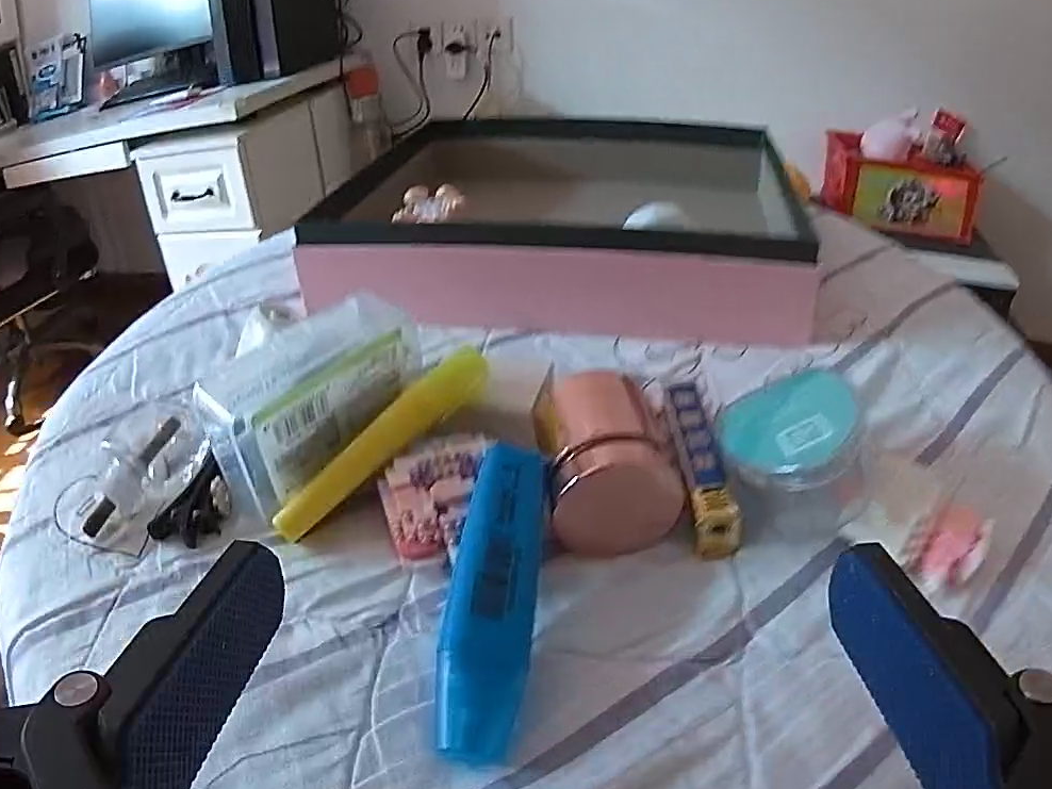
### Give a pixel on the teal-lidded jar, and its distance along the optical axis in centimetres.
(795, 448), 19.8 cm

### Locate the copper tin and estimate the distance from the camera (centimetres).
(611, 476), 20.2 cm

